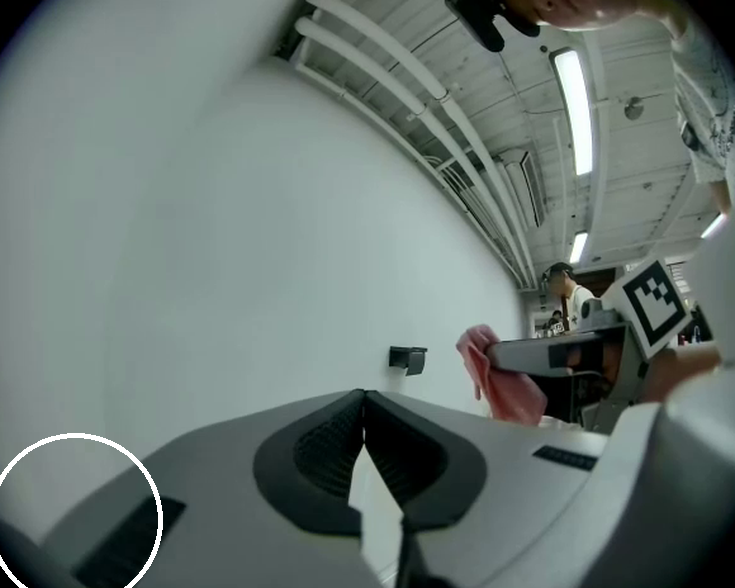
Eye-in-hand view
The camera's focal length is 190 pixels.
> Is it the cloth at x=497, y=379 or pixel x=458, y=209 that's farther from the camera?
Pixel x=458, y=209
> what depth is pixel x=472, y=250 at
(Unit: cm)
187.8 centimetres
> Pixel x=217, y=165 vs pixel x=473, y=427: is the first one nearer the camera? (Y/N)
N
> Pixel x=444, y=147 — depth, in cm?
150.6 centimetres
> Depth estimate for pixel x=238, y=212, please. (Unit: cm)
52.5 centimetres
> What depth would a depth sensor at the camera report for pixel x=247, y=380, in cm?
48.4 centimetres
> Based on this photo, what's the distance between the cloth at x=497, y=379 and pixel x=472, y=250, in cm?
205.0 centimetres
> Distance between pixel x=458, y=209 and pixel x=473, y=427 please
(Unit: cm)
216.7 centimetres
